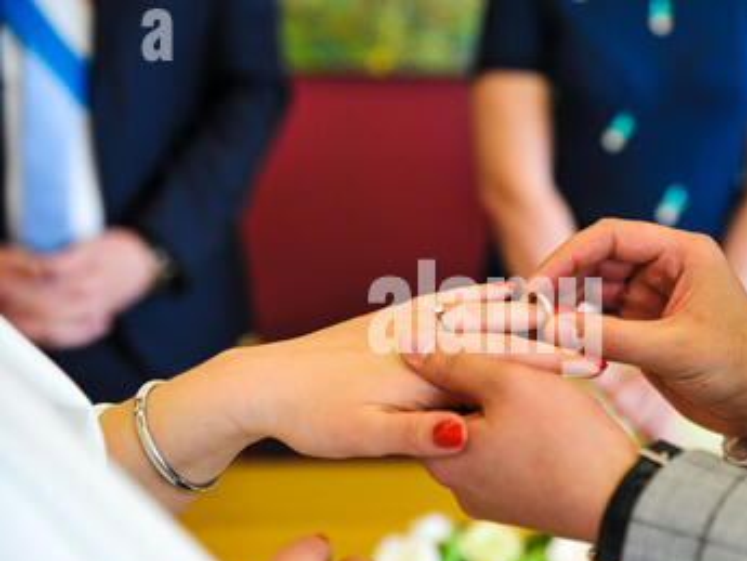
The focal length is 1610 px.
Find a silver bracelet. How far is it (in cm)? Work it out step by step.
Position in the image: (154, 449)
Endpoints: (137, 395), (187, 490)
Size in the image = sqrt((187 - 137)**2 + (490 - 395)**2) = 107 px
Physical size ~ 5.1 cm
Depth = focal length * physical size / size in the image = 1610 * 5.1 / 107 = 76.7 cm
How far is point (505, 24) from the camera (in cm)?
111.7
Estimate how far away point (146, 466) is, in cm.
76.8
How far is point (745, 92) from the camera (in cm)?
92.9
